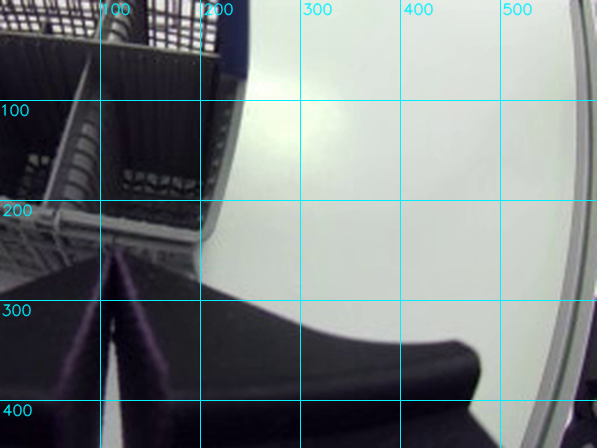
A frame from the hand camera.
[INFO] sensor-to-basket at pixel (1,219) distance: 0.162 m
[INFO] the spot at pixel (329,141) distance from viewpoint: 0.329 m
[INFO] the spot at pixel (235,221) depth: 0.295 m
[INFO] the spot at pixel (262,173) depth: 0.310 m
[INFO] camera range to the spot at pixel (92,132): 0.194 m
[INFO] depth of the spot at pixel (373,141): 0.336 m
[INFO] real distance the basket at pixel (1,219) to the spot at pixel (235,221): 0.149 m
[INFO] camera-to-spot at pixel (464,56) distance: 0.387 m
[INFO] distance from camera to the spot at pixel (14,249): 0.193 m
